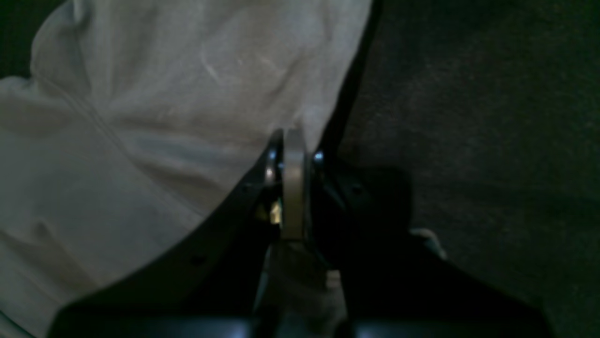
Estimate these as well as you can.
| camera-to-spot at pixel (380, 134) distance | 4.6 inches |
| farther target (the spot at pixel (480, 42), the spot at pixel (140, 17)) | the spot at pixel (140, 17) |
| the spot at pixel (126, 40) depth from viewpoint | 5.2 inches |
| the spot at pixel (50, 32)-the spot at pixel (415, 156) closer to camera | the spot at pixel (415, 156) |
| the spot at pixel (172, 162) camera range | 5.2 inches |
